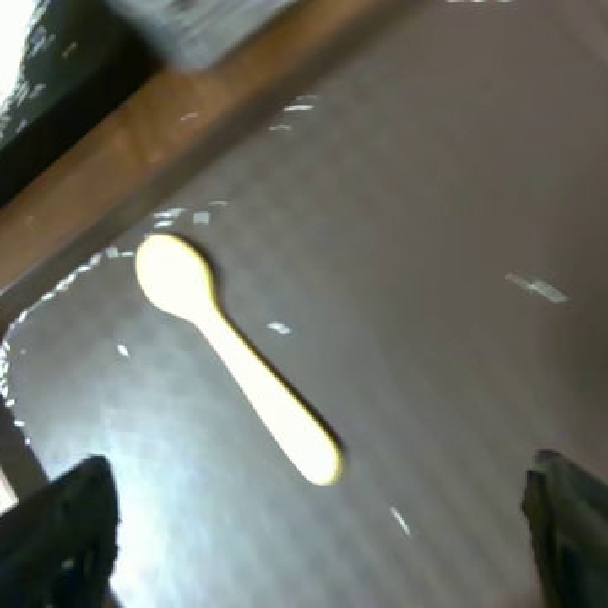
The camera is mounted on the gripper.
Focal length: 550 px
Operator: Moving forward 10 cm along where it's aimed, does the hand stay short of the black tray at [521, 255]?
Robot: yep
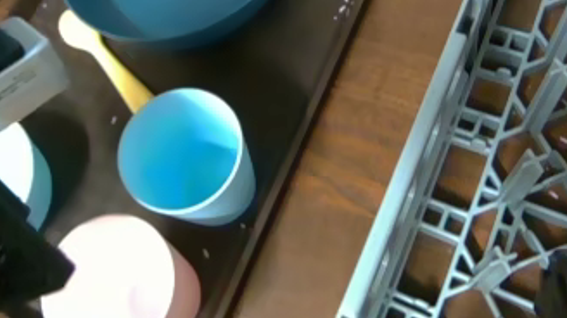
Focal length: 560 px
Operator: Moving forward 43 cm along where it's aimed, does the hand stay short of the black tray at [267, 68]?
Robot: nope
